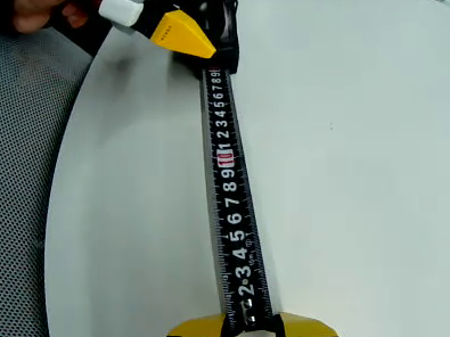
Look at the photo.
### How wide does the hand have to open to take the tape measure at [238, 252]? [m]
It's about 0.023 m across.

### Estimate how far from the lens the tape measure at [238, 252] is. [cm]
Somewhere near 12.0 cm.

